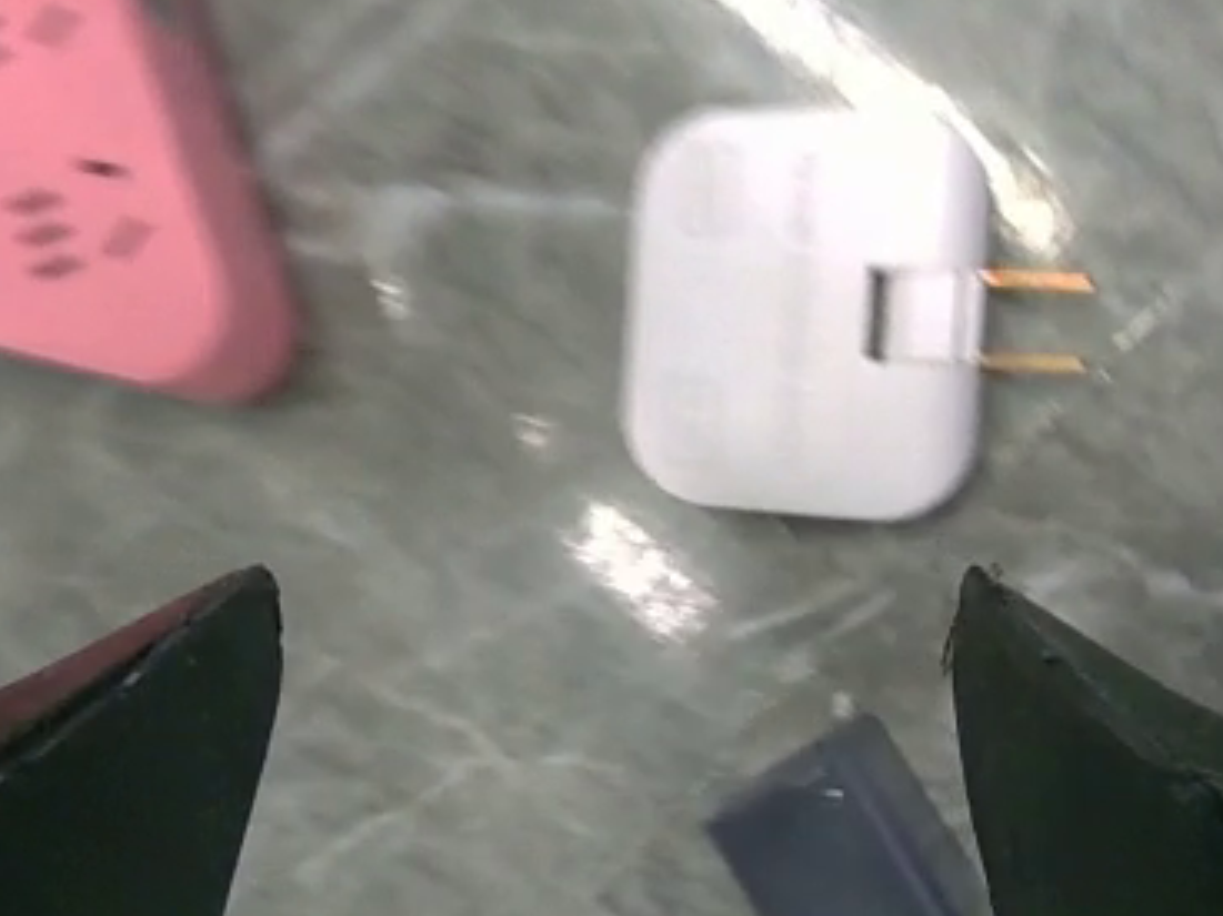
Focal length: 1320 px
Operator: Which half of the photo, left or right, would you crop off to get rid of the small dark grey plug at (848, 891)?
Robot: right
Operator: In top-left-origin pixel coordinates, is the y of the white plug at (798, 321) minus the y of the small dark grey plug at (848, 891) negative or positive?
Robot: negative
